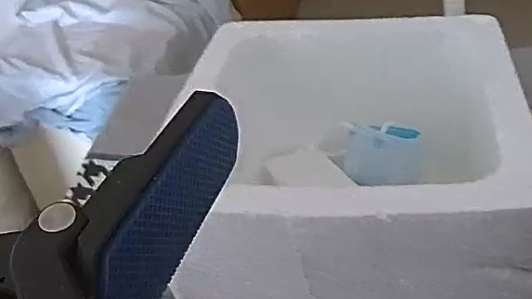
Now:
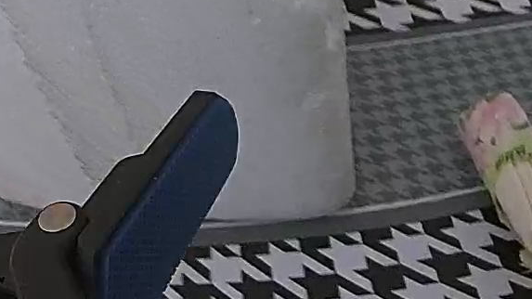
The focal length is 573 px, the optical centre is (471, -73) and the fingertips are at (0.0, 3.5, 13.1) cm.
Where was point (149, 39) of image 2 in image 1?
out of view
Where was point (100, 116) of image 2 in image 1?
out of view
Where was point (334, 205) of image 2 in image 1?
out of view
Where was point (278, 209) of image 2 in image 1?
out of view
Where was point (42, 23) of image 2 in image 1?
out of view
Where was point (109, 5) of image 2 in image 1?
[400, 291]
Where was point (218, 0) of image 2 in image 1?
[476, 285]
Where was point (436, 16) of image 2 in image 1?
out of view
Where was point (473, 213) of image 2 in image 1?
out of view
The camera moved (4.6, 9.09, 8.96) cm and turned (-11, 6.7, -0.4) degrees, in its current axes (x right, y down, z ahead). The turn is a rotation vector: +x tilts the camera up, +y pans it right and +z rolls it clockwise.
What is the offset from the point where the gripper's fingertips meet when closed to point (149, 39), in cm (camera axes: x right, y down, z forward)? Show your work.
In image 1: out of view, so can't triangulate
Estimated depth ≈ 14.6 cm
Right of the camera ≈ -9.4 cm
Down from the camera ≈ 3.3 cm
Offset = (right, down, depth) - fingertips = (-9.4, 3.3, 14.6) - (0.0, 3.5, 13.1) = (-9.4, -0.2, 1.5) cm
Between the fingers? no
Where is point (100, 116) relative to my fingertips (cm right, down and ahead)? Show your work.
In image 1: out of view, so can't triangulate
Estimated depth ≈ 15.4 cm
Right of the camera ≈ -12.3 cm
Down from the camera ≈ 6.3 cm
Offset = (right, down, depth) - fingertips = (-12.3, 6.3, 15.4) - (0.0, 3.5, 13.1) = (-12.3, 2.8, 2.3) cm
Between the fingers? no
